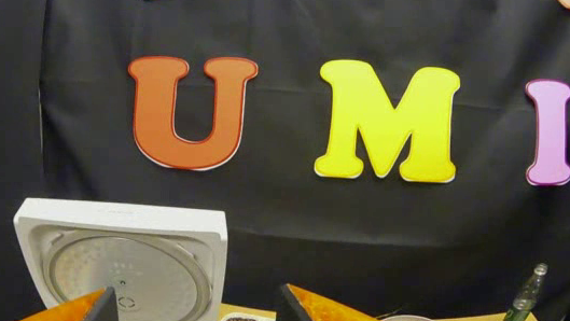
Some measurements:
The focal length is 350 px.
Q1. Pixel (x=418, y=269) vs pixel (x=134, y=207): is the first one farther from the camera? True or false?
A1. True

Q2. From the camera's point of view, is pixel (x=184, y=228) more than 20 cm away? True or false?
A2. True

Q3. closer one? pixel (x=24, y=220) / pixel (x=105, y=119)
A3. Comparing pixel (x=24, y=220) and pixel (x=105, y=119), the smaller distance from the camera belongs to pixel (x=24, y=220).

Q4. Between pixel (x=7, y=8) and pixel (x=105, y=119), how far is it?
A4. The straight-line distance between pixel (x=105, y=119) and pixel (x=7, y=8) is 43.1 cm.

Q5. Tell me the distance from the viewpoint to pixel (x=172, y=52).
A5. The distance between the lens and pixel (x=172, y=52) is 73.7 cm.

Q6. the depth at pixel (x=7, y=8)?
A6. By my estimate, pixel (x=7, y=8) is 55.1 cm from the camera.

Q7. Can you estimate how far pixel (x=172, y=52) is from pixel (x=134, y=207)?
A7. The distance of pixel (x=134, y=207) from pixel (x=172, y=52) is about 55.4 cm.

